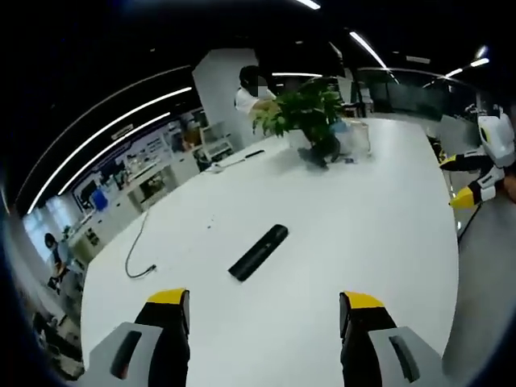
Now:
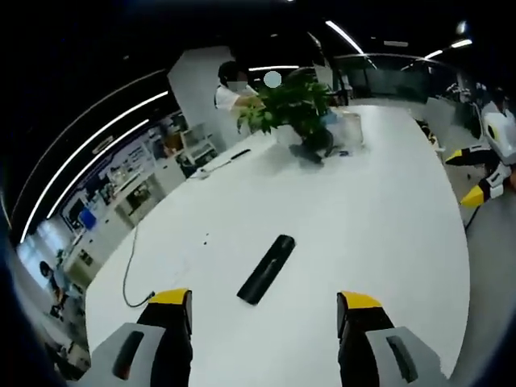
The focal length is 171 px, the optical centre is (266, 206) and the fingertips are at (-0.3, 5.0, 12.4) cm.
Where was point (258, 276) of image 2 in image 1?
[250, 258]
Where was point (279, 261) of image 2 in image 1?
[271, 246]
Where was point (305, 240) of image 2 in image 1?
[301, 234]
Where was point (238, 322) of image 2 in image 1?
[231, 304]
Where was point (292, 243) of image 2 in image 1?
[285, 232]
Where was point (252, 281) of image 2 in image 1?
[244, 262]
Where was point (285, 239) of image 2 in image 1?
[280, 228]
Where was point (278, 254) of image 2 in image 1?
[272, 240]
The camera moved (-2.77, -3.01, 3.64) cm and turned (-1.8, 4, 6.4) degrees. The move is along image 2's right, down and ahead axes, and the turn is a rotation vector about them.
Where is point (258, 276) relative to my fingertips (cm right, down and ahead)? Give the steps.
Match in image 1: (250, 258)
Lens distortion: too large to triangulate
Depth ≈ 28.8 cm
Right of the camera ≈ -1.4 cm
Down from the camera ≈ 12.7 cm
Offset = (right, down, depth) − fingertips = (-1.4, 12.7, 28.8) − (-0.3, 5.0, 12.4) = (-1.1, 7.7, 16.4) cm
Between the fingers? no
